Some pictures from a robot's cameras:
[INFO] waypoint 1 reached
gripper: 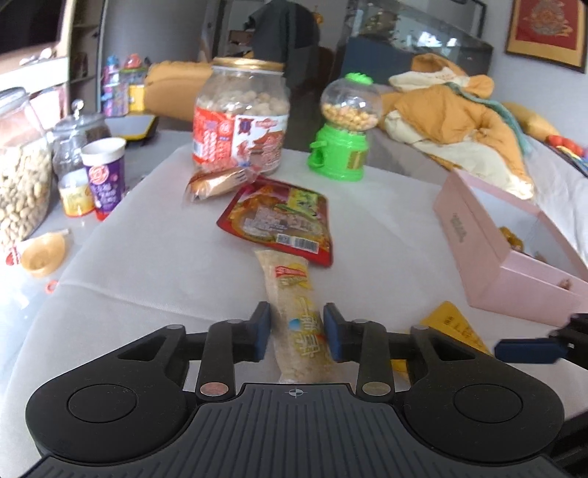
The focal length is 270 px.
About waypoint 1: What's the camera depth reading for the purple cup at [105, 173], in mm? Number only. 342
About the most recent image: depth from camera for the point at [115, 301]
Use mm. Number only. 152
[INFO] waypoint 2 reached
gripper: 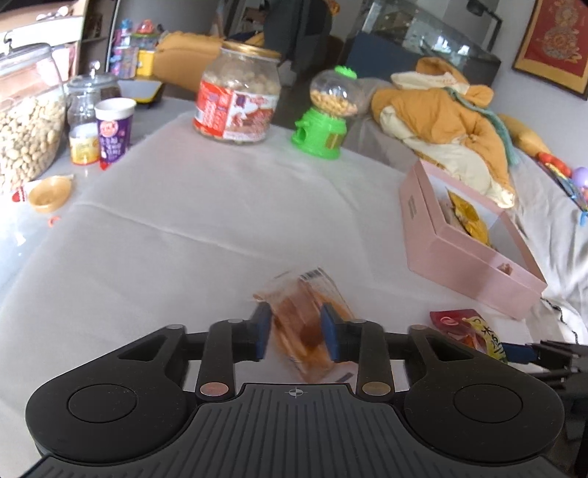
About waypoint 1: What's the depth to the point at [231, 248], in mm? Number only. 218
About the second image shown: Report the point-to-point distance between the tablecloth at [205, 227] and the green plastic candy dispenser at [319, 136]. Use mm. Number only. 261
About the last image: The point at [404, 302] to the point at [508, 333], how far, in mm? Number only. 174
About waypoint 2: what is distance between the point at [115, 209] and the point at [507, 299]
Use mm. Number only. 437
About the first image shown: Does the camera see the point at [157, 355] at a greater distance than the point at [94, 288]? No
